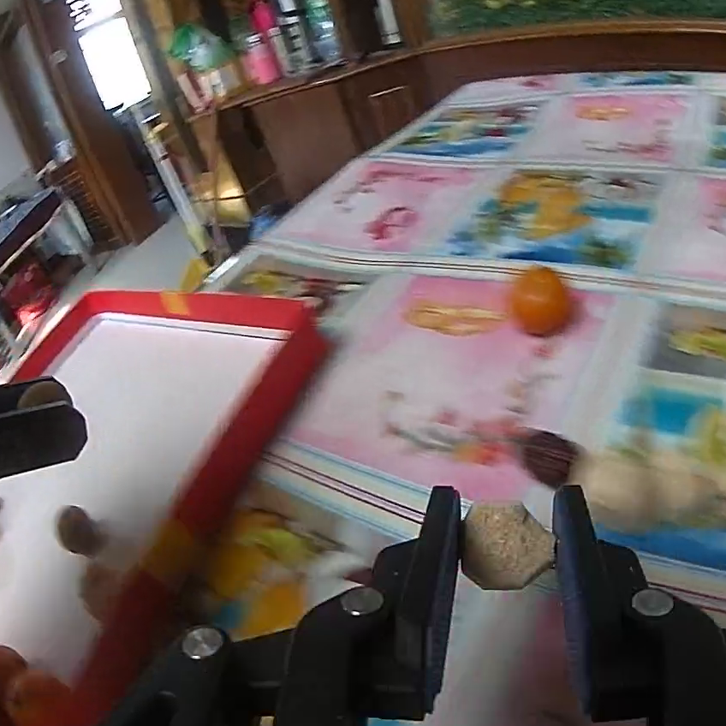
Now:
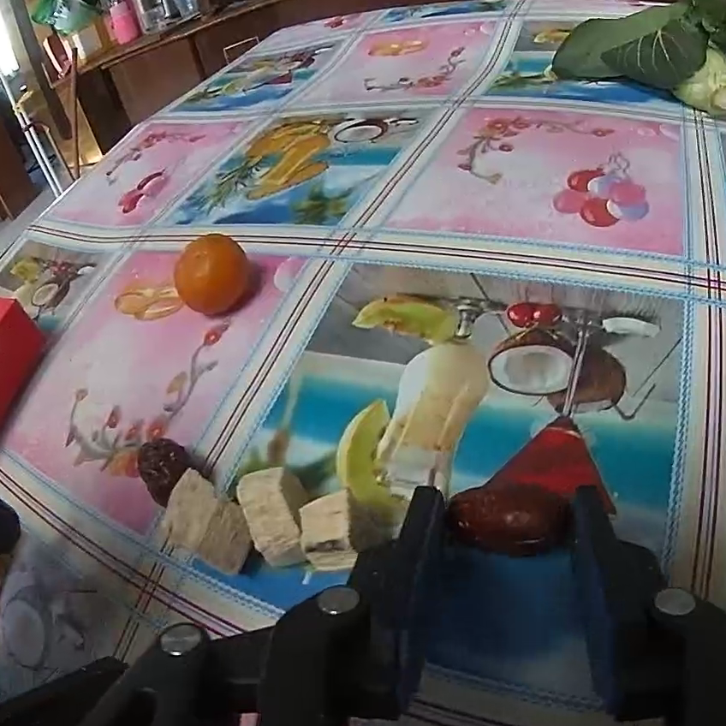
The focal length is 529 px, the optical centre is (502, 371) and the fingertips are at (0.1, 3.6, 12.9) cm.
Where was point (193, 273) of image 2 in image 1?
[533, 299]
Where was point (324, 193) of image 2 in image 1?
[602, 241]
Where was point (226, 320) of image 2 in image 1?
[551, 340]
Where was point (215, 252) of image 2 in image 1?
[552, 282]
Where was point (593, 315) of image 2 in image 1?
out of view
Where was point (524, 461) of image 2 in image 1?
out of view
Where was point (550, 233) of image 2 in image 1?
out of view
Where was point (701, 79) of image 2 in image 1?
out of view
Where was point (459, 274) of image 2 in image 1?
out of view
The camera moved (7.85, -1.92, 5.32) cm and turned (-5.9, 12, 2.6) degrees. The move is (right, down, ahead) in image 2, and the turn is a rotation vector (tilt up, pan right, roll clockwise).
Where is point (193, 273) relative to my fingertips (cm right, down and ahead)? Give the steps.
Match in image 1: (533, 299)
Lens distortion: too large to triangulate
Depth by eye ≈ 17.3 cm
Right of the camera ≈ -11.7 cm
Down from the camera ≈ -3.7 cm
From the fingertips = (right, down, depth) − fingertips = (-11.7, -3.7, 17.3) − (0.1, 3.6, 12.9) = (-11.8, -7.3, 4.4) cm
Between the fingers? no
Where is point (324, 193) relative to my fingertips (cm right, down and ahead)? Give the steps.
Match in image 1: (602, 241)
Lens distortion: too large to triangulate
Depth by eye ≈ 23.8 cm
Right of the camera ≈ -8.7 cm
Down from the camera ≈ -8.7 cm
From the fingertips = (right, down, depth) − fingertips = (-8.7, -8.7, 23.8) − (0.1, 3.6, 12.9) = (-8.8, -12.3, 10.9) cm
Between the fingers? no
